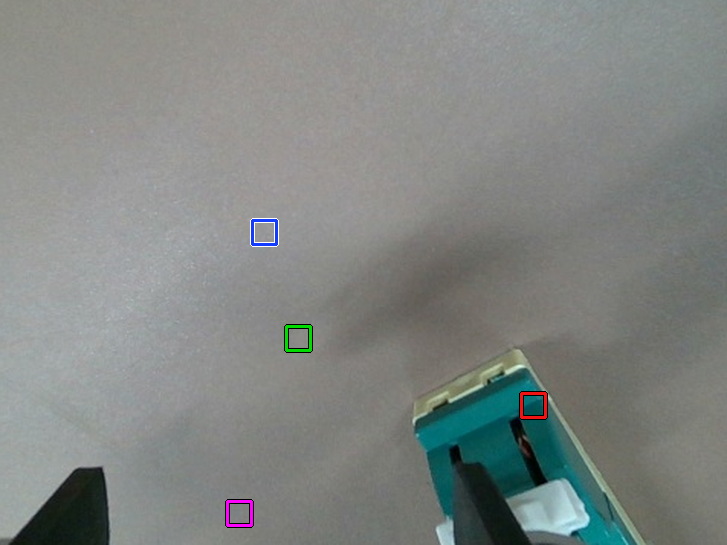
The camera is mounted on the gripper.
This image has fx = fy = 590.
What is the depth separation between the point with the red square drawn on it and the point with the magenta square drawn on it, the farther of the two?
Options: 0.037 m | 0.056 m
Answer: 0.056 m
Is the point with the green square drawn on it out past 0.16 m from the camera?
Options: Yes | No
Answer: Yes
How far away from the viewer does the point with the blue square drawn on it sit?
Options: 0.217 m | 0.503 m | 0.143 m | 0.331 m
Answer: 0.217 m
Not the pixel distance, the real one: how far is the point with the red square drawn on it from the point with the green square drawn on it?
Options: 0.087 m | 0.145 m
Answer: 0.087 m
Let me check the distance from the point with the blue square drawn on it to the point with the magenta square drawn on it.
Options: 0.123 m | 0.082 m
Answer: 0.123 m
